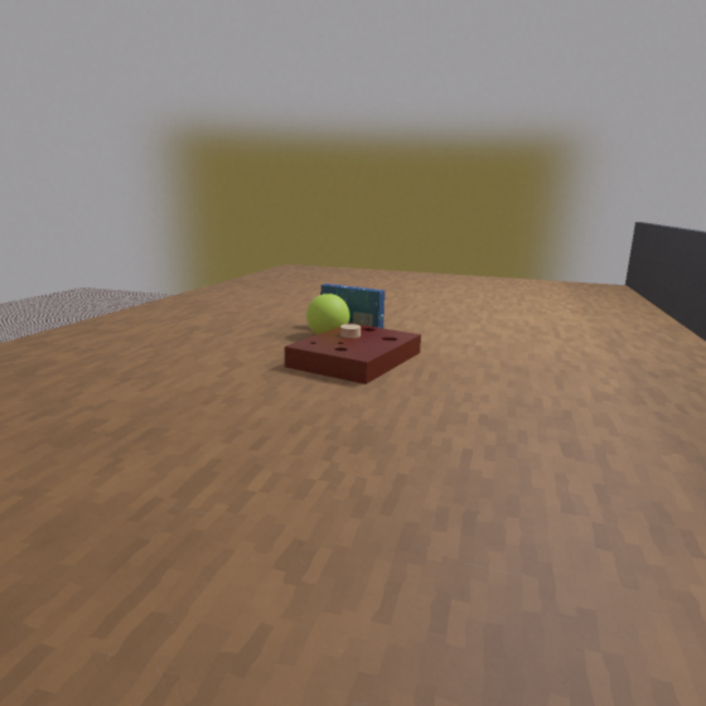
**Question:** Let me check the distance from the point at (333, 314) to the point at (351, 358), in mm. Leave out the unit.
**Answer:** 183

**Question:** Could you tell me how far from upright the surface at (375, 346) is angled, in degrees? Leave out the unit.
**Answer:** 90

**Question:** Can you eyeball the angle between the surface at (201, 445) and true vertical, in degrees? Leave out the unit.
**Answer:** 90

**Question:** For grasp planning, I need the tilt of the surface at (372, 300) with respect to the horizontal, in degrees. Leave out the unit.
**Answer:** 90

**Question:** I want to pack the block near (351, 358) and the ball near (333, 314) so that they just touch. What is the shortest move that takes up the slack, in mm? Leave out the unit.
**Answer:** 7

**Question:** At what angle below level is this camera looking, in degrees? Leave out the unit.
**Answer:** 16

